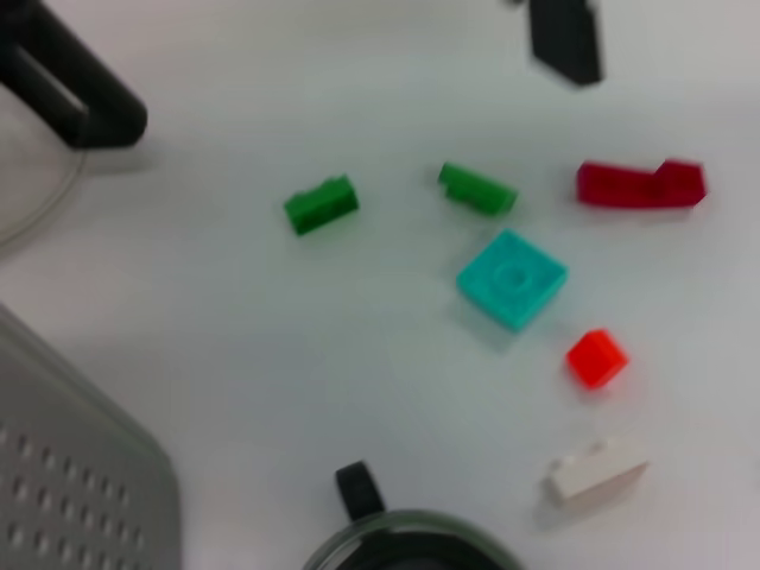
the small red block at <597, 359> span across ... 2 cm.
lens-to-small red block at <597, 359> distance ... 26 cm.
